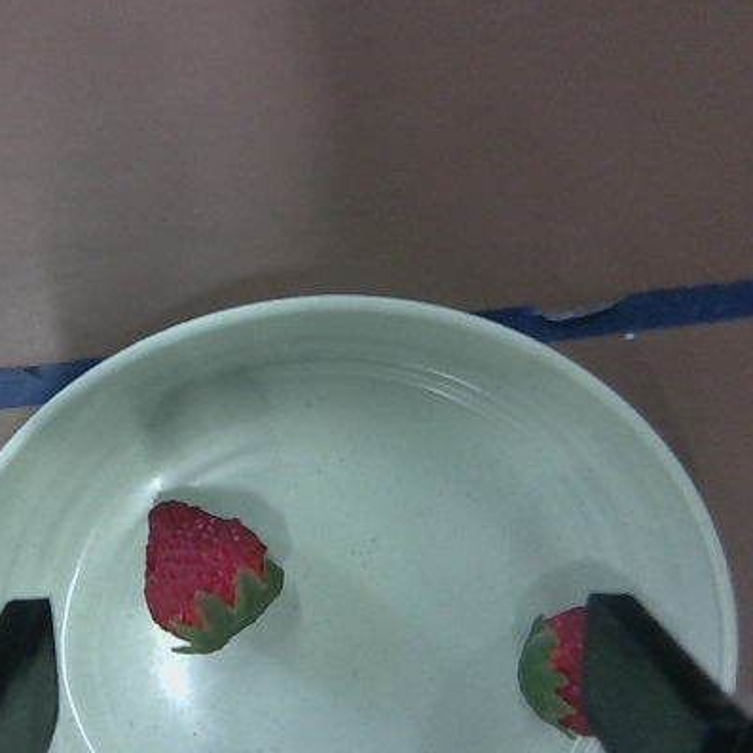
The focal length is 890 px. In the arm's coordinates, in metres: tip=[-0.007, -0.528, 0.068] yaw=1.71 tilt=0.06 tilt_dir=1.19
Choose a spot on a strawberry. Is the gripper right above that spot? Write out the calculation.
Strawberry: at (211, 579)
Spot straight below the gripper: (292, 499)
Error right in the picture ≈ -0.019 m
Error up in the picture ≈ -0.009 m
Picture right, in the arm's axes = (cos(yaw), sin(yaw)) = (cos(1.71), sin(1.71)) = (-0.139, 0.990)
Picture up, in the arm's axes = (-sin(yaw), cos(yaw)) = (-0.990, -0.139)
Move = error right × picture right + error up × picture up = -0.019 × (-0.139, 0.990) + (-0.009) × (-0.990, -0.139) = (0.012, -0.018) m
New position = tip + move = (-0.007, -0.528) + (0.012, -0.018) = (0.005, -0.546) m
Length of the move = √(0.012² + (-0.018)²) = 0.022 m
Lined up (within 0.02 m)? 0.022 ≥ 0.02, so no
